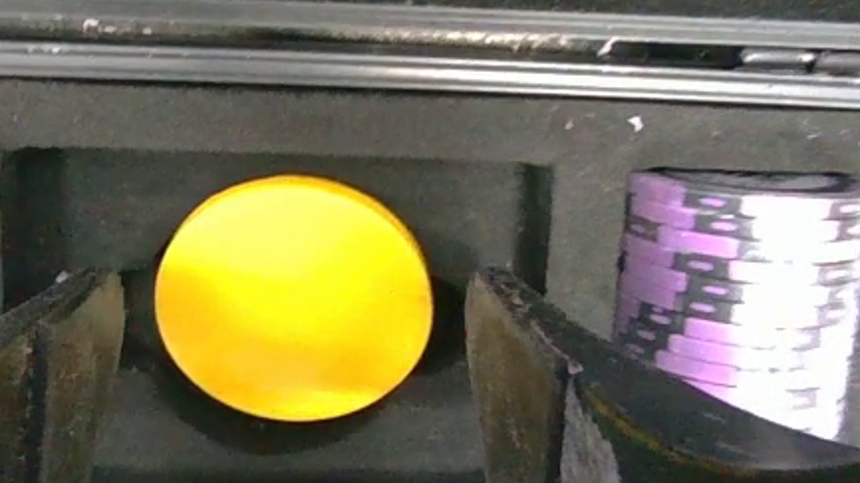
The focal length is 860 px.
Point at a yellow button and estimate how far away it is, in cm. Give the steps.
Location: (292, 285)
Edge pixels: (155, 298), (430, 298)
Size in pixels = 430 − 155 = 275 px
Actual size ≈ 4.7 cm
Distance from the camera = focal length × actual size ÷ size in pixels = 860 × 4.7 ÷ 275 = 14.7 cm
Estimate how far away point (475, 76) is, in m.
0.14
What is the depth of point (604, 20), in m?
0.13
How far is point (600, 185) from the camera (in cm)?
14.1
